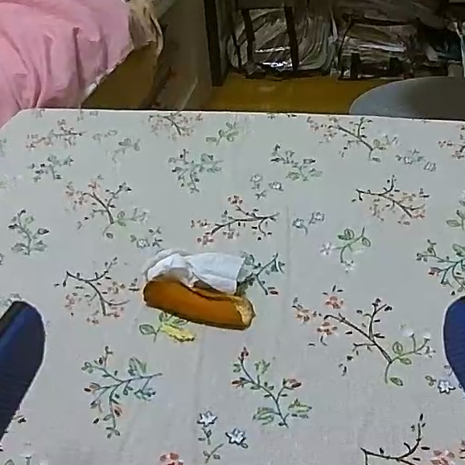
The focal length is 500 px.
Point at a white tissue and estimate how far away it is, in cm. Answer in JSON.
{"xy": [218, 273], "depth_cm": 28.2}
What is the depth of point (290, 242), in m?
0.328
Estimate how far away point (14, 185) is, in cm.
39.5
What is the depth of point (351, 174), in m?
0.384
